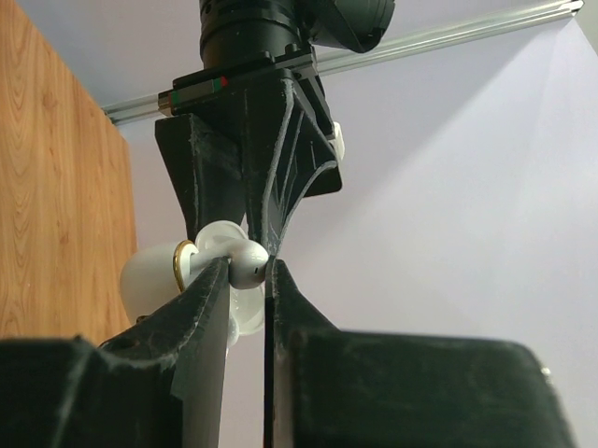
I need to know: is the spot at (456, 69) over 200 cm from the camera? no
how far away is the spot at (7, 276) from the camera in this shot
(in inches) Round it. Around 14 in.
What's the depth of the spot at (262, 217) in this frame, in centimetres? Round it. 16 cm, roughly.
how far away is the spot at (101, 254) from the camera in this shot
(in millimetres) It's roughly 556 mm from the lens.
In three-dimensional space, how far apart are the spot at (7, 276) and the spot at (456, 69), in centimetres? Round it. ~84 cm
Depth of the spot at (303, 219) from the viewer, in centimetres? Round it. Depth: 73 cm.
